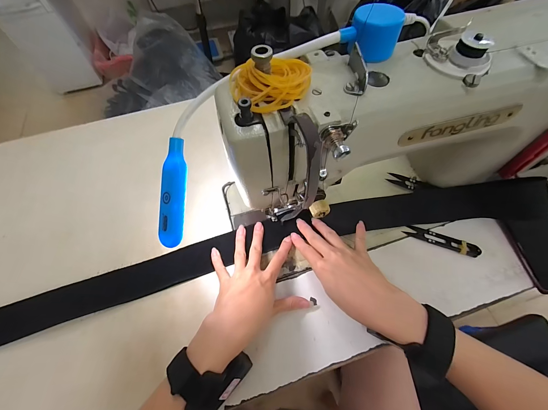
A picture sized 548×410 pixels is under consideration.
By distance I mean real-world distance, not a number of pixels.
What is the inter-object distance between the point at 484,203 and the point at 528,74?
19.5 centimetres

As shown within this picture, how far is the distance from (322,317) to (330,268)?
8.2cm

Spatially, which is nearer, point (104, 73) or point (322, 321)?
point (322, 321)

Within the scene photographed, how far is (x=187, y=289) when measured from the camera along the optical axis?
0.347 metres

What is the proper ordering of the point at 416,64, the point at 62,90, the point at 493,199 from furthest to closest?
the point at 62,90, the point at 493,199, the point at 416,64

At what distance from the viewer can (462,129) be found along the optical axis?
0.235 m

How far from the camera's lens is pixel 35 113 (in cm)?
158.8

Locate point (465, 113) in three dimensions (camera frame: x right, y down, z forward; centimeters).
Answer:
(17.0, -8.1, 22.1)

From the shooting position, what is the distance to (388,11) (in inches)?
7.88

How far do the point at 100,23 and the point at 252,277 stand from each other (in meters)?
2.284

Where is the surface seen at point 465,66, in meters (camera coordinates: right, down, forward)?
(0.159, -0.115, 0.206)

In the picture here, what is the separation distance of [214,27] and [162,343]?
1956 millimetres

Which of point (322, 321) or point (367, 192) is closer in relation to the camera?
point (322, 321)

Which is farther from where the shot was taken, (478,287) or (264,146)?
(478,287)

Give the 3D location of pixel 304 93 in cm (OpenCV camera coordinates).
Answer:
(2.4, -8.9, 19.8)

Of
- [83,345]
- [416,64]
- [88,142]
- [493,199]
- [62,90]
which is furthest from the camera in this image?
[62,90]

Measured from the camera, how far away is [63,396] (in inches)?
11.41

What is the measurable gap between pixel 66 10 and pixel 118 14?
0.987 ft

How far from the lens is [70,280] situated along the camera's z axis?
349mm

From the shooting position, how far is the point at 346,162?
0.800 feet

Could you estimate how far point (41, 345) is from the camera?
311 millimetres

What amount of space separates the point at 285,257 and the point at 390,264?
15.1cm

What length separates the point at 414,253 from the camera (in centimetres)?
35.9
